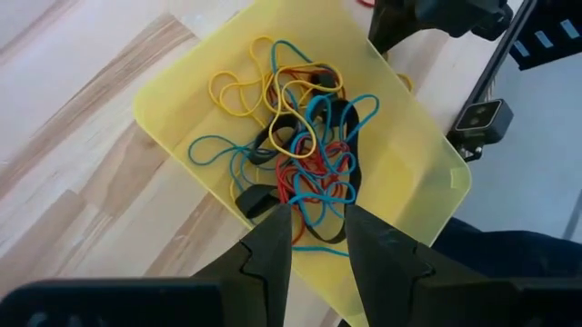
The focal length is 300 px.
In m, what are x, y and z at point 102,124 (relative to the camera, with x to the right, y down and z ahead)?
(-0.157, -0.035, 0.240)

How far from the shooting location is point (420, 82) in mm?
360

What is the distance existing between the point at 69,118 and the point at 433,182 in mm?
365

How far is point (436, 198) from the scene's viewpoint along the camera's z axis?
331mm

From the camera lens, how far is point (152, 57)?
0.256 meters

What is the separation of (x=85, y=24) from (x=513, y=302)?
12.34 inches

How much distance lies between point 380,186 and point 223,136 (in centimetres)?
18.0

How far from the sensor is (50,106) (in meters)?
0.228

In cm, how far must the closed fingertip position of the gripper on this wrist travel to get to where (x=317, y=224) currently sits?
19.7

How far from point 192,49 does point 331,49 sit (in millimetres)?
144

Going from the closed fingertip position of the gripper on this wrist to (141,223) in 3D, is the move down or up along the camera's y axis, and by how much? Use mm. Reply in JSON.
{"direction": "down", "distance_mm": 28}

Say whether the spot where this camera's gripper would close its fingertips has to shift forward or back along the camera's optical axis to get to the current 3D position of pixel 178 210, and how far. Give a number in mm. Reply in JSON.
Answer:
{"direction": "forward", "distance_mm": 147}

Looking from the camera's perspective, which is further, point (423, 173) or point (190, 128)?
point (423, 173)

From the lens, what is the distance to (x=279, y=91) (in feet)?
0.931

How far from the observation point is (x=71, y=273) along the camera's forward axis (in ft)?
0.747

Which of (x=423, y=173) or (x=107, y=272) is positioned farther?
(x=423, y=173)

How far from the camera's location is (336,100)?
0.940 ft

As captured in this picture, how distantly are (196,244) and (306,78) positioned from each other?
19.2 cm

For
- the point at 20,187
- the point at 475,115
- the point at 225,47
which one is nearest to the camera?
the point at 20,187

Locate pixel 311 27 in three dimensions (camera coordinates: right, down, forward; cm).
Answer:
(1.9, -14.8, 31.1)

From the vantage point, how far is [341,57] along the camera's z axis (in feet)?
1.049

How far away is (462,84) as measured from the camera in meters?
0.385

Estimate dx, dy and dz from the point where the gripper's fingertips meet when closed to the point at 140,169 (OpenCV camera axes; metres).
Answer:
(-0.139, -0.017, 0.138)

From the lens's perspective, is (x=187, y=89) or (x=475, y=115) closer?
(x=187, y=89)

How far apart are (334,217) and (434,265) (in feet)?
0.818

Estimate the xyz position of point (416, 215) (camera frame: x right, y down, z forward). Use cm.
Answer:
(14.0, 5.5, 33.2)

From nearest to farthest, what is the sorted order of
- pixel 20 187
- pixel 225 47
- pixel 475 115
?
pixel 20 187 < pixel 225 47 < pixel 475 115
